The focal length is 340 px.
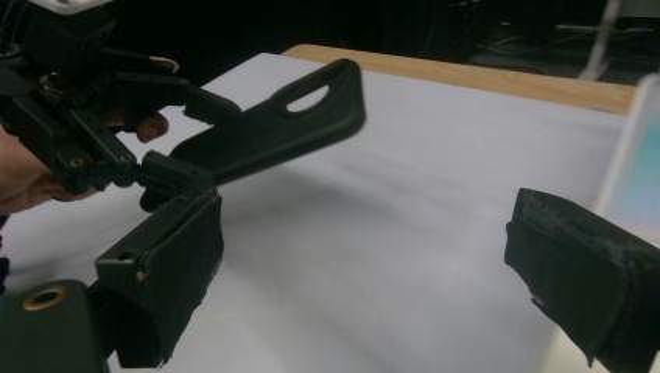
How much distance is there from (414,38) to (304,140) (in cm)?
152.8

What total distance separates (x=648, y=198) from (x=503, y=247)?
0.330 feet

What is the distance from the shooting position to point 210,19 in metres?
1.13

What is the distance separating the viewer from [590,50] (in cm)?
160.0

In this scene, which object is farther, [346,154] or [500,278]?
[346,154]

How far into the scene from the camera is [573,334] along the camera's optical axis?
7.3 centimetres

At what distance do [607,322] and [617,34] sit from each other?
2232mm

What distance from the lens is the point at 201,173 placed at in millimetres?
198

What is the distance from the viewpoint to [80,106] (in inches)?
7.56

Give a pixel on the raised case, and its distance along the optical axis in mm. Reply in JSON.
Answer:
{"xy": [273, 129], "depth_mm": 209}

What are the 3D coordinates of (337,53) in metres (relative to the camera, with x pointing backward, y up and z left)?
(-0.621, 0.243, -0.014)

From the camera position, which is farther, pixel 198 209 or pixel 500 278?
pixel 500 278

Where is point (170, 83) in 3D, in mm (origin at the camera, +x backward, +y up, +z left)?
(-247, 75, 116)

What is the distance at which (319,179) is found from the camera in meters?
0.35

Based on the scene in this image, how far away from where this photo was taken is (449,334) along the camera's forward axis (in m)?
0.21

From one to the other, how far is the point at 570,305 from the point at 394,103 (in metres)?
0.38

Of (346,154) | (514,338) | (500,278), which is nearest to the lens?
(514,338)

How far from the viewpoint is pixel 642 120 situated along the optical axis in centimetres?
20.2
